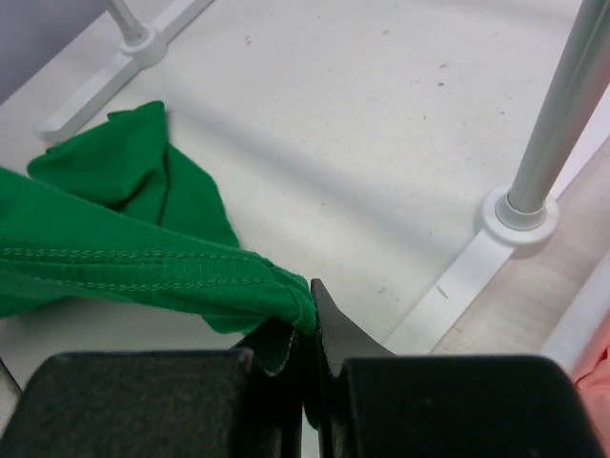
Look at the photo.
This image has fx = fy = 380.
Which is farther away in this picture, the surface at [554, 87] or the surface at [523, 24]?
(a) the surface at [523, 24]
(b) the surface at [554, 87]
Answer: (a)
Which is farther away in this picture, the surface at [471, 156] or the surface at [32, 104]?
(a) the surface at [32, 104]
(b) the surface at [471, 156]
Answer: (a)
Which is farther away in this picture, the surface at [437, 311] or the surface at [525, 72]?
(a) the surface at [525, 72]
(b) the surface at [437, 311]
Answer: (a)
How far off is the surface at [161, 70] from whoever took this picture?
(a) 0.50 m
(b) 0.98 m
(c) 1.91 m
(d) 0.26 m
Answer: (a)
Estimate the real-world distance between the surface at [523, 24] and the surface at [525, 72].
(a) 0.07 m
(b) 0.05 m
Answer: (a)
distance from the surface at [554, 87] to the surface at [471, 156]?
(a) 0.11 m
(b) 0.16 m
(c) 0.07 m
Answer: (b)
